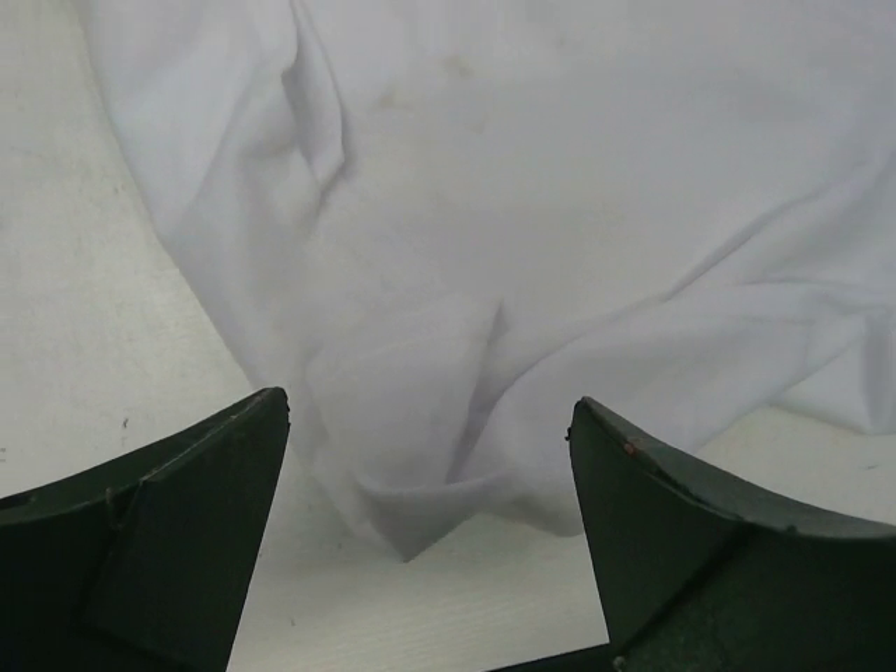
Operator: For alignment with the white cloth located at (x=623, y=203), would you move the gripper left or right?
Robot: right
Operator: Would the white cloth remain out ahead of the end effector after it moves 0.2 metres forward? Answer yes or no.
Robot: no
